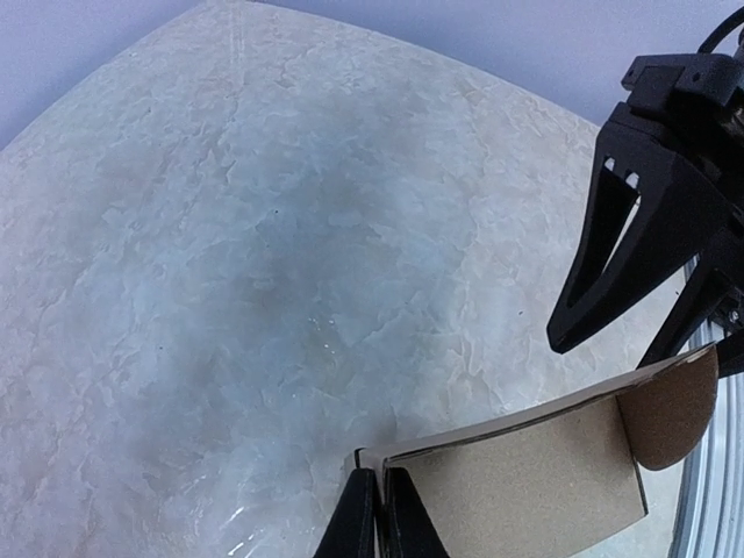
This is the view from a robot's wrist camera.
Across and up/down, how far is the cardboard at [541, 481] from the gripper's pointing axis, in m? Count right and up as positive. (0.059, -0.034)
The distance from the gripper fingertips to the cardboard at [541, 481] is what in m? 0.071
